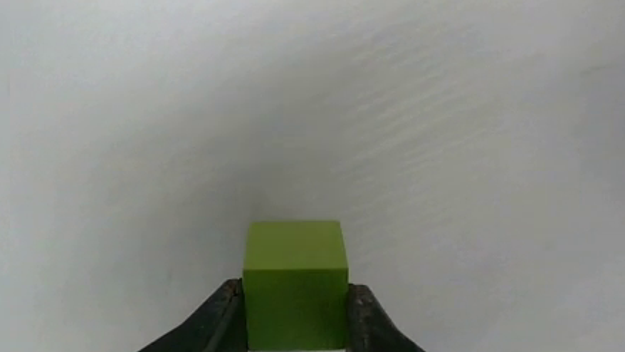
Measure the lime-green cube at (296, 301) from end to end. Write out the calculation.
Real size ≈ 3.4 cm
Edges: (296, 221), (296, 349)
Size in pixels = 349 − 221 = 128 px
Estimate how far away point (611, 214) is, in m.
0.21
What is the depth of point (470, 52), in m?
0.18
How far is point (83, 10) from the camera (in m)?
0.16
